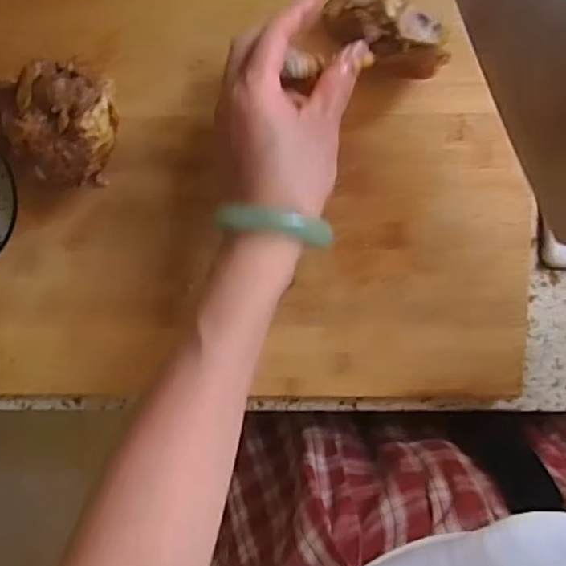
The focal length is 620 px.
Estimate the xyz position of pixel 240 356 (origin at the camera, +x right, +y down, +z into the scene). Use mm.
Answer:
(-22, 37, 318)

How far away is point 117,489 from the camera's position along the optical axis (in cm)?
29.3

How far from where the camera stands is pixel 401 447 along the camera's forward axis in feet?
1.54

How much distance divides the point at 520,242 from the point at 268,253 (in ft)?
0.70

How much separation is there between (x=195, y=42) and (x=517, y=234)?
0.26 meters

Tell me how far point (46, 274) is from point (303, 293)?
0.18 m

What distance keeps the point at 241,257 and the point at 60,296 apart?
180mm

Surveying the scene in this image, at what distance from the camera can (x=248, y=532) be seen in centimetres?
50.4

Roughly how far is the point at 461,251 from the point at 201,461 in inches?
9.40

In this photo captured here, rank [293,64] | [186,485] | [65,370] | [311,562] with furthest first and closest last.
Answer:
[65,370], [311,562], [293,64], [186,485]

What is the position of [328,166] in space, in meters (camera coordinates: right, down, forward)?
(0.024, -0.064, 0.333)

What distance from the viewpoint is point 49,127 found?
36.2 cm

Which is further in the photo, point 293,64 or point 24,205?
point 24,205

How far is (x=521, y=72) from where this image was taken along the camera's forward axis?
0.34 m

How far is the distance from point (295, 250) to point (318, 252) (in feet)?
0.40

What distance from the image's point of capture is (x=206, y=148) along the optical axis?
0.41 m

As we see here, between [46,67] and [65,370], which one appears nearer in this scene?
[46,67]

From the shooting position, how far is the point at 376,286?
446 millimetres

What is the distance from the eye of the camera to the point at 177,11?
414 mm

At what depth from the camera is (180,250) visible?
1.401ft

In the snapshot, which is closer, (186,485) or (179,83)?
(186,485)

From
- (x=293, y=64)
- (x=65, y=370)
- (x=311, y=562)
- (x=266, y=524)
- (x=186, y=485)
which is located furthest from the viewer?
(x=266, y=524)

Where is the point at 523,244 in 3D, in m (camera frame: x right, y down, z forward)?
(0.167, -0.028, 0.441)
